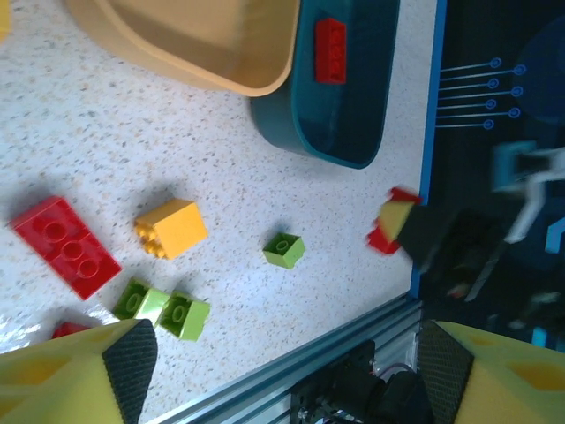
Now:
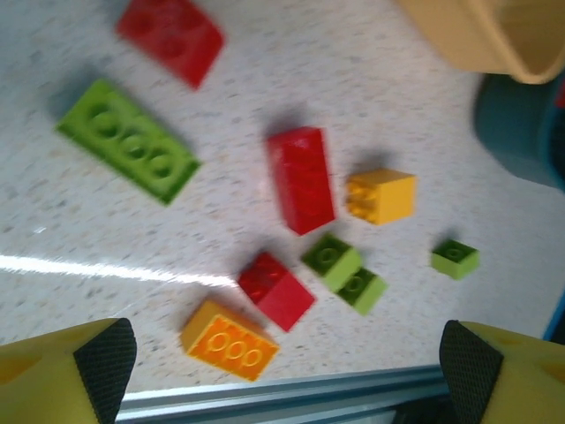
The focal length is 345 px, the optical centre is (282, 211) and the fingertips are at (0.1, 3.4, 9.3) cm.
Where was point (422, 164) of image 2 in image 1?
[217, 181]
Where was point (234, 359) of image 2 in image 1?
out of view
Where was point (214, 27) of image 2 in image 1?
out of view
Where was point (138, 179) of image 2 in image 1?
out of view
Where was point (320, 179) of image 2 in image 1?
[86, 241]
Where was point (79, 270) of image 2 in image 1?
out of view
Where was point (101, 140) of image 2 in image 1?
out of view
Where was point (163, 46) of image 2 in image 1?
out of view
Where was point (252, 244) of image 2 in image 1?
[43, 322]
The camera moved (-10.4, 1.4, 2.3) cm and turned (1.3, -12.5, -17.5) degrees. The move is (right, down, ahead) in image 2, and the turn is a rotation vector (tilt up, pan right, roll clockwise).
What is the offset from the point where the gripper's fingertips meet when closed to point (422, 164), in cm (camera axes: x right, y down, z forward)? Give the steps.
In image 1: (217, 181)
Lens distortion: small
Without the rotation = (217, 181) rotated by (-1.3, 12.5, 17.5) degrees = (303, 183)
Disparity in x = 303 - 422 = -119 px
Pixels from centre = 303 - 282 = 21 px
Depth = (focal length * move right - pixels from centre * move ahead) / disparity = (345 * (-10.4) - 21 * 2.3) / (-119) = (-3588 - 48.3) / (-119) = -3636.3 / (-119) = 30.6 cm
Right of the camera = (x - centre x) * depth / focal length = (422 - 282) * 30.6 / 345 = 12.4 cm
Down from the camera = (y - centre y) * depth / focal length = (164 - 211) * 30.6 / 345 = -4.2 cm
Offset = (right, down, depth) - fingertips = (12.4, -4.2, 30.6) - (0.1, 3.4, 9.3) = (12.3, -7.6, 21.3) cm
Between the fingers? no
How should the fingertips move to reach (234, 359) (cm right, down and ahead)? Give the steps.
In image 1: out of view, so can't triangulate
Depth ~ 22.8 cm
Right of the camera = (x - centre x) * depth / focal length = (234 - 282) * 22.8 / 345 = -3.2 cm
Down from the camera = (y - centre y) * depth / focal length = (359 - 211) * 22.8 / 345 = 9.8 cm
Offset = (right, down, depth) - fingertips = (-3.2, 9.8, 22.8) - (0.1, 3.4, 9.3) = (-3.3, 6.4, 13.5) cm
Between the fingers? no
